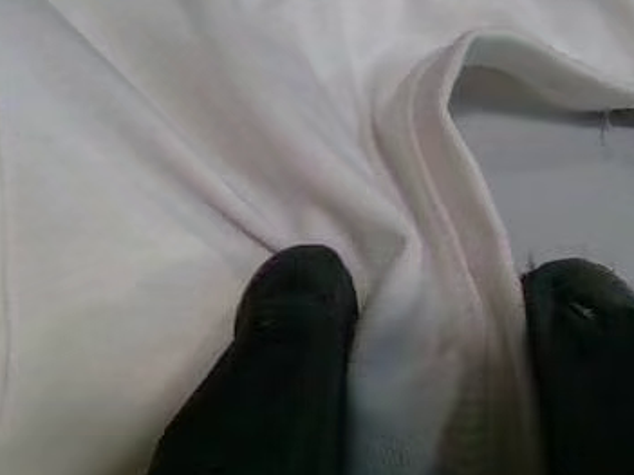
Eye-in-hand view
Would you say pixel (409, 470) or pixel (232, 94) is farther from the camera? pixel (232, 94)
Can you estimate how far pixel (139, 141) is from pixel (569, 154)? roughly 2.9 in
For pixel (569, 154) and pixel (125, 260), which is farther from the camera? pixel (569, 154)
What's the camera depth reading for pixel (33, 208)? roughly 4.2 in
